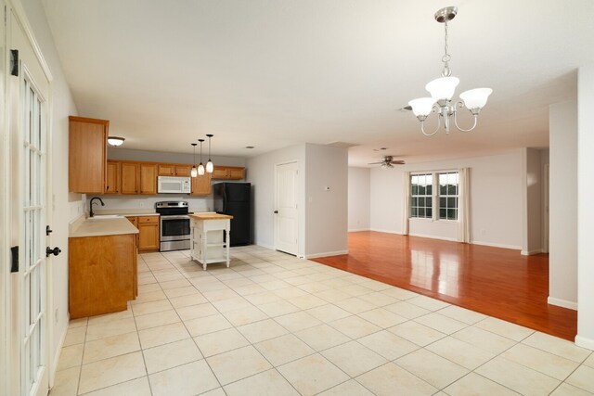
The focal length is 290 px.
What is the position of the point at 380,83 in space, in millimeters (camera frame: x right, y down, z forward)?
(817, -1133, 2893)

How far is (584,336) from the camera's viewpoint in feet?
8.32

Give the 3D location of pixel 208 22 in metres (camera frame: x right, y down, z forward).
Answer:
(-0.58, -1.15, 1.93)

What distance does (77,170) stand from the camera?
3123 mm

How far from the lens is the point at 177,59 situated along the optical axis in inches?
96.7

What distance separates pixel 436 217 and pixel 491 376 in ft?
24.5

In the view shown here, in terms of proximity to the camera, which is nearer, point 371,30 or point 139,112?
point 371,30

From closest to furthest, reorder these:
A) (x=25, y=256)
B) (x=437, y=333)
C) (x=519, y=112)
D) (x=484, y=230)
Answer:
1. (x=25, y=256)
2. (x=437, y=333)
3. (x=519, y=112)
4. (x=484, y=230)

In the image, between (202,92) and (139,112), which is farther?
(139,112)

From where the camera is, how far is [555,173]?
3.31 m

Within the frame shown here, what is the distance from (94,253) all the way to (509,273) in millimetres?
6124

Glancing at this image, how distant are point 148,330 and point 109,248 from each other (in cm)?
101

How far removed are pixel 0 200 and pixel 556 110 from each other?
4815 millimetres

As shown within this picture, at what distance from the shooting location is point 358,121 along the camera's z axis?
4.37m

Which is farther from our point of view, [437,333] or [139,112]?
[139,112]

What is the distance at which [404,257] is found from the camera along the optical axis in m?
6.26

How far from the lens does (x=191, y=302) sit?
11.7 feet

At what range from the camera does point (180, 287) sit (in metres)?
4.12

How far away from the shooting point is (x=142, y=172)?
22.5 ft

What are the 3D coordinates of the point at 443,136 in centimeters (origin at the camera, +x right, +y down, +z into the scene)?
(266, -112, 535)

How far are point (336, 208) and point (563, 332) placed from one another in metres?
4.14

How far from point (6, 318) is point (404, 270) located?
5.09 metres

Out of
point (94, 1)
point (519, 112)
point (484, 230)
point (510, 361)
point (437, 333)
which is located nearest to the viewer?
point (94, 1)
